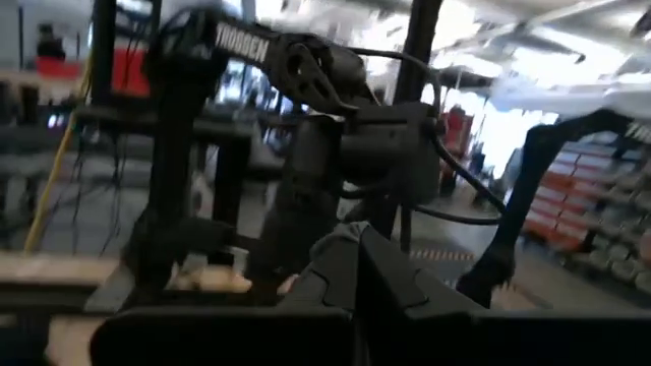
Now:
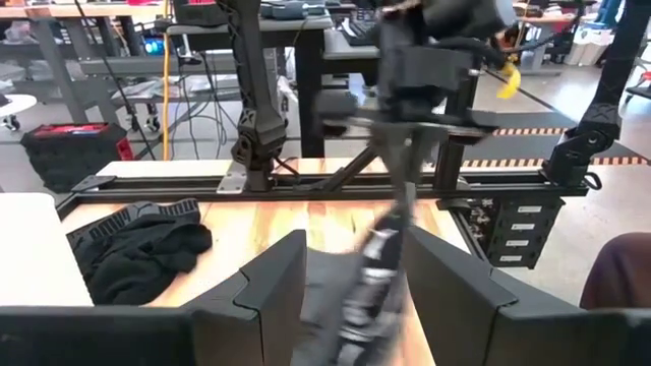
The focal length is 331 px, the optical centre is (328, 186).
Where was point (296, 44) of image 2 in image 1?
[222, 145]
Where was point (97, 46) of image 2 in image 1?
out of view
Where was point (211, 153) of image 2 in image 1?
[95, 246]
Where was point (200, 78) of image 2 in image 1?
[104, 161]
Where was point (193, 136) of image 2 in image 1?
[76, 224]
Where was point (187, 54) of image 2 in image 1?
[95, 135]
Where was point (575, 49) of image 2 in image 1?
[457, 189]
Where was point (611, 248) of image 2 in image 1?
out of view
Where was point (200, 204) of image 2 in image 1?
[57, 320]
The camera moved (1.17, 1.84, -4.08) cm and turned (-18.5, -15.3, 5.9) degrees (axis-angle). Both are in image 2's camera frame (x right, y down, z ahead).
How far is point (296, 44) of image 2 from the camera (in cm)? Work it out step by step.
Match in image 1: (222, 145)
Lens distortion: small
Without the rotation = (222, 145) rotated by (18.5, 15.3, -5.9) degrees = (300, 40)
Parallax in x = 300 − 296 = 4 px, too small to triangulate
Depth ≈ 93.2 cm
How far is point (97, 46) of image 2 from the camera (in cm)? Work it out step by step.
Match in image 1: out of view, so can't triangulate
Depth ≈ 218.2 cm
